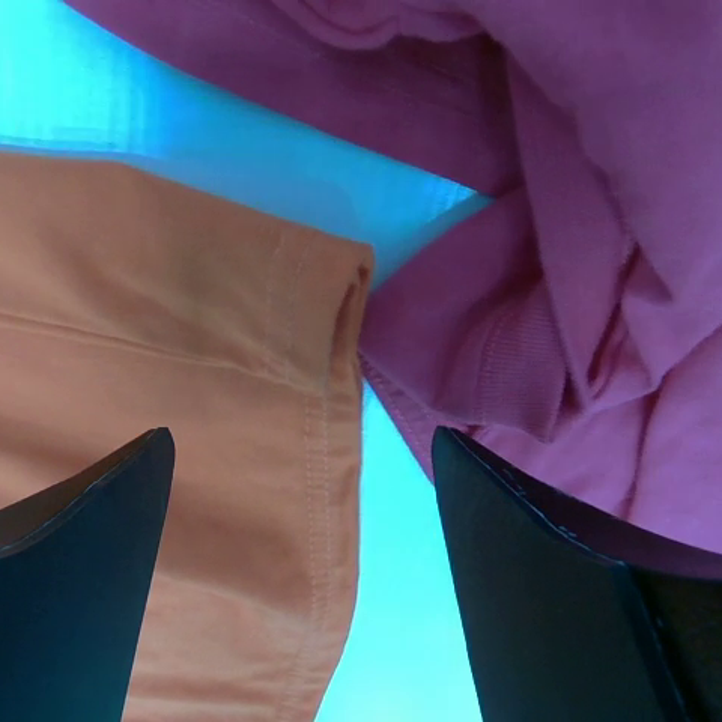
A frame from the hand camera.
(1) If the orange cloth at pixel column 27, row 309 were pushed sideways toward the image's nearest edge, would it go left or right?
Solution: Left.
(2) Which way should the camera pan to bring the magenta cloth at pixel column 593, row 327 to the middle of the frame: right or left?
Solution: Right.
